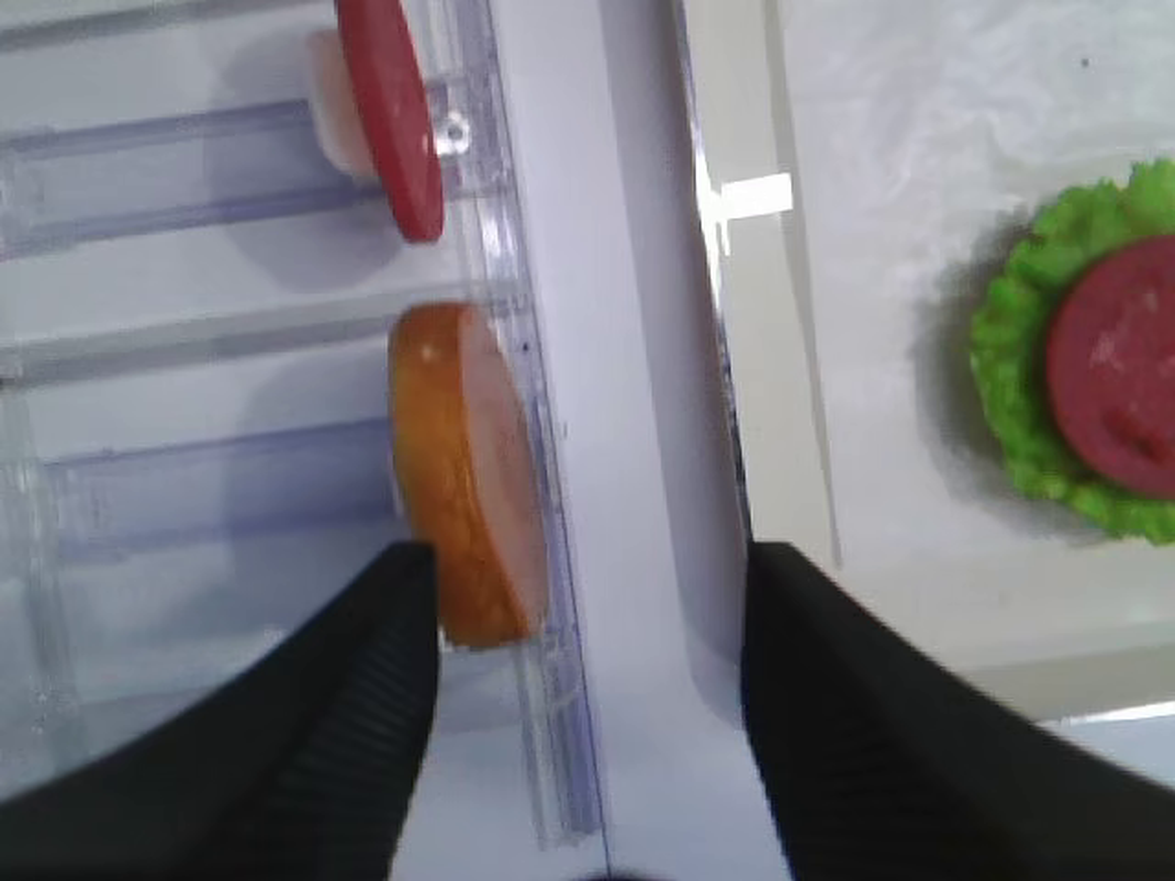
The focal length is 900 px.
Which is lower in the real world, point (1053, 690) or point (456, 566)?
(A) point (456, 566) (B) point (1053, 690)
(B)
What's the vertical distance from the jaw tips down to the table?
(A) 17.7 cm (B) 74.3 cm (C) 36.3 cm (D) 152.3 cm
(A)
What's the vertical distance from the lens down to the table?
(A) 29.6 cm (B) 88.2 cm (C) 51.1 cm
(A)
